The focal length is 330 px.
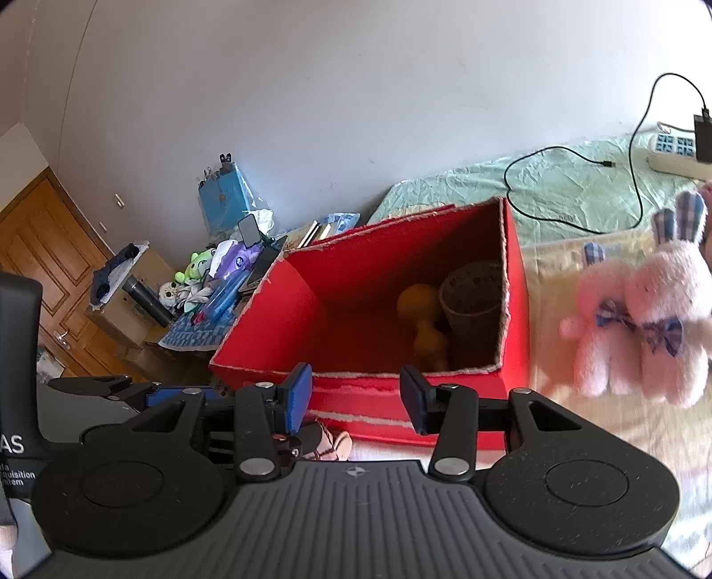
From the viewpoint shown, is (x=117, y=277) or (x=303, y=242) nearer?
(x=303, y=242)

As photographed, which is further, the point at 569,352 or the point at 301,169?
the point at 301,169

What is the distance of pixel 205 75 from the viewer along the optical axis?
2.344 feet

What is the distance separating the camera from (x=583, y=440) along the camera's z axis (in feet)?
0.181

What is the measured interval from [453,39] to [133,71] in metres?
1.042

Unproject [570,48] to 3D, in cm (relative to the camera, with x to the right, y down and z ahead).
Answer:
(37.9, -42.9, 38.5)

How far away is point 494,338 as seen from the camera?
0.989 ft

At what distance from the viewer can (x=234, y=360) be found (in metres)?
0.346

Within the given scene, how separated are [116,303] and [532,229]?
1261mm

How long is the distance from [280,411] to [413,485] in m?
0.051

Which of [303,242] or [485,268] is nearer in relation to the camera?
[485,268]

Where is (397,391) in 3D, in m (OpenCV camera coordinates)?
(0.025, 0.068, 0.210)

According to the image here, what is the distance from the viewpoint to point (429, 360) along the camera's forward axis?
323mm

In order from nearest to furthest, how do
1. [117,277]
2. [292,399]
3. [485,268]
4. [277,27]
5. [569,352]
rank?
[292,399] < [569,352] < [485,268] < [277,27] < [117,277]

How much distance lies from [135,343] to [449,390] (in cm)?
130.7

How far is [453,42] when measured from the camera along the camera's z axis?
480mm

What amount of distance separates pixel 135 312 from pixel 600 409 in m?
1.322

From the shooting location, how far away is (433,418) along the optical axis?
0.090 m

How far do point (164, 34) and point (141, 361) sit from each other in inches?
45.34

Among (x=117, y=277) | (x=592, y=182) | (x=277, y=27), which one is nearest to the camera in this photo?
(x=592, y=182)

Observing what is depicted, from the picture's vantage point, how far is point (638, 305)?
17.7 centimetres

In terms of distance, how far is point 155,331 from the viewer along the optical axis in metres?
0.993

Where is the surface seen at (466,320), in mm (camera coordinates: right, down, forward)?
(100, 31, 299)
